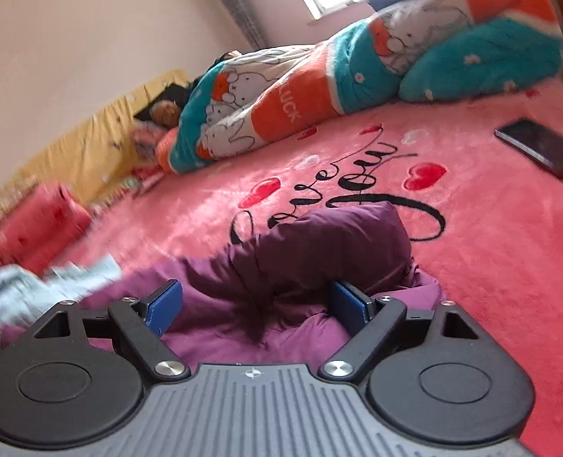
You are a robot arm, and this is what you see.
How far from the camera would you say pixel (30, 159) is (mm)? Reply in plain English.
In this image, the depth of pixel (30, 159) is roughly 1151 millimeters.
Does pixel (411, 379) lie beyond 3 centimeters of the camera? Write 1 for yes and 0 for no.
1
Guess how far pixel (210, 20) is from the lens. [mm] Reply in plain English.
The z-distance from the camera to pixel (210, 20) is 1904 millimeters.
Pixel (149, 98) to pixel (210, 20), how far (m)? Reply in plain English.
The vector from pixel (149, 98) to pixel (210, 20) has a length of 0.960 meters.
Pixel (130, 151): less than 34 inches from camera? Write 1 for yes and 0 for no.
0
